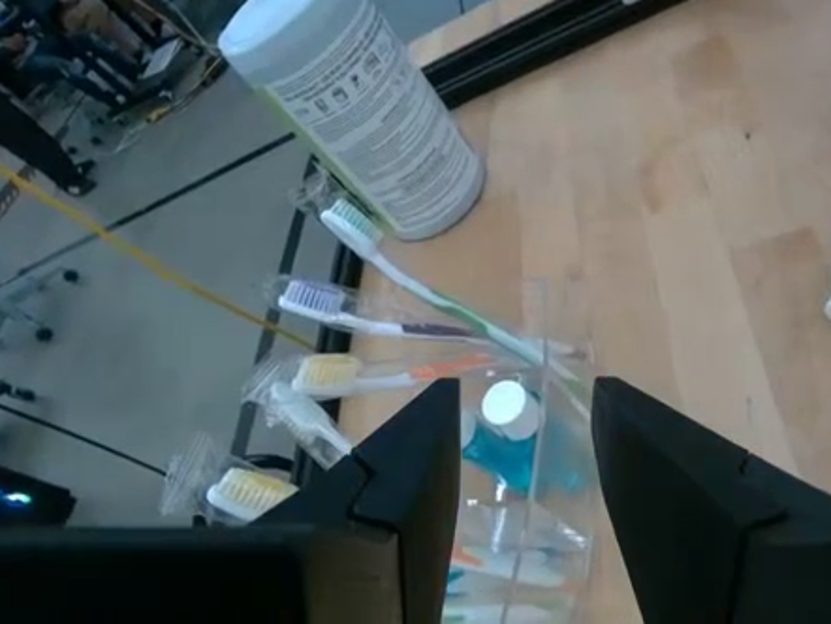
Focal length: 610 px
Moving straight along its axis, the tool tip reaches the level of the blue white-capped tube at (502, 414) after 14 cm.
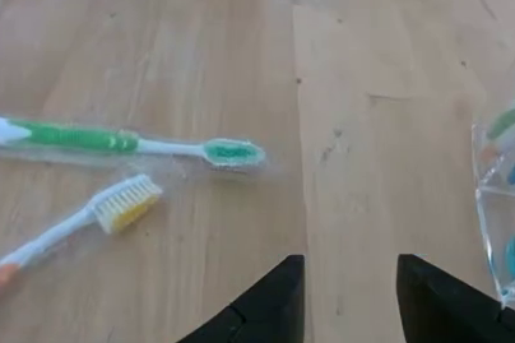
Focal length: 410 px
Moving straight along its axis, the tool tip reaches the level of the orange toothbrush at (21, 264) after 5 cm.
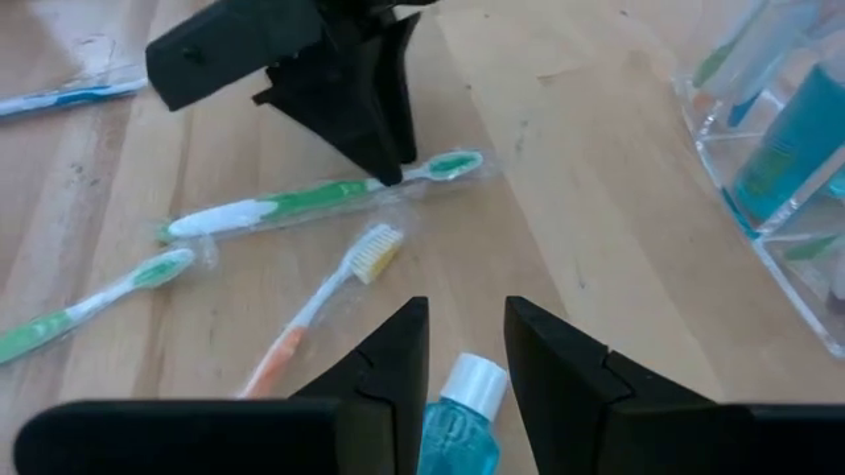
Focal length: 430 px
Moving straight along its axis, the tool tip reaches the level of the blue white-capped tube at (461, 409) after 3 cm.
